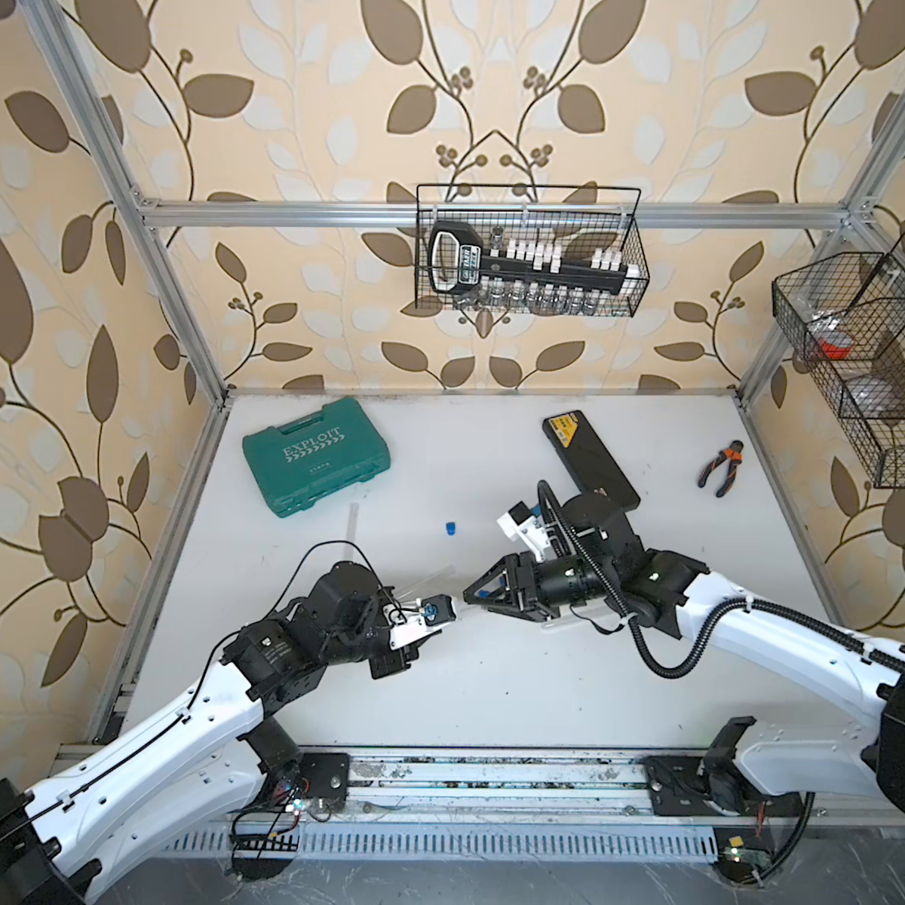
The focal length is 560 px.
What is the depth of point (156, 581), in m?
1.002
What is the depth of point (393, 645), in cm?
66.9
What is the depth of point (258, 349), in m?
1.182
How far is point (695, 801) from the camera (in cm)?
73.6
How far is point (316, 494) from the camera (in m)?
1.019
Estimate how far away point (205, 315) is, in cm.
111.7
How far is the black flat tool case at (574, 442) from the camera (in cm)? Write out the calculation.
Endpoints: (554, 413), (593, 471)
Real size ~ 14.6 cm
Apparent size = sqrt((593 - 554)**2 + (471 - 413)**2) = 70 px
Distance = focal length * real size / apparent size = 560 * 14.6 / 70 = 116.8 cm
